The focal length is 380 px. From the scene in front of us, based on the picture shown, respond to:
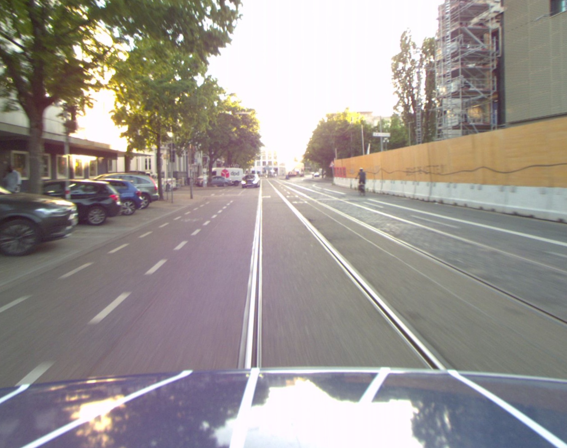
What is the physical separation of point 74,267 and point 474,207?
48.0 feet

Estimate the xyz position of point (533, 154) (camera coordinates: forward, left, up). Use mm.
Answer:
(12682, -7878, 2291)

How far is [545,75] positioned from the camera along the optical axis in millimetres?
29505

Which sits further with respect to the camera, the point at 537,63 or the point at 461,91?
the point at 461,91

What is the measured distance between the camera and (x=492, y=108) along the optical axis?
36124mm

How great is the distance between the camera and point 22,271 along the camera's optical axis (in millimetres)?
6901

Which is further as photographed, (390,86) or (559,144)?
(390,86)

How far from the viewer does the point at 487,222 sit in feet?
42.2

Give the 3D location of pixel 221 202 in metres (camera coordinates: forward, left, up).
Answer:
(22.35, 3.72, 1.30)

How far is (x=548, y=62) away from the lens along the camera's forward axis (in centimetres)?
2902

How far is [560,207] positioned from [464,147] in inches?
219

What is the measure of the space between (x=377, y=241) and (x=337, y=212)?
6.63m

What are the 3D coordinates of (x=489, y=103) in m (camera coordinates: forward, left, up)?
(36.11, -18.94, 11.35)

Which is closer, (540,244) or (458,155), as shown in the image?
(540,244)

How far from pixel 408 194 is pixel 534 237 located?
13.1 meters

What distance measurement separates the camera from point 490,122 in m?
34.4

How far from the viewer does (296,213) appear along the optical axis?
15.6 meters

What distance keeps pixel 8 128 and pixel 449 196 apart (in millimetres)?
18415

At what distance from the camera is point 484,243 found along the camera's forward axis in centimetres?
921

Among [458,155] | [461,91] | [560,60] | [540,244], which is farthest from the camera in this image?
[461,91]

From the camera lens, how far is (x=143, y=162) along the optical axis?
42.3 m

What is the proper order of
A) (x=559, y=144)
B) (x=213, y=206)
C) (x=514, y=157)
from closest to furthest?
1. (x=559, y=144)
2. (x=514, y=157)
3. (x=213, y=206)

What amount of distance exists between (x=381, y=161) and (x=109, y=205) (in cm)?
2055
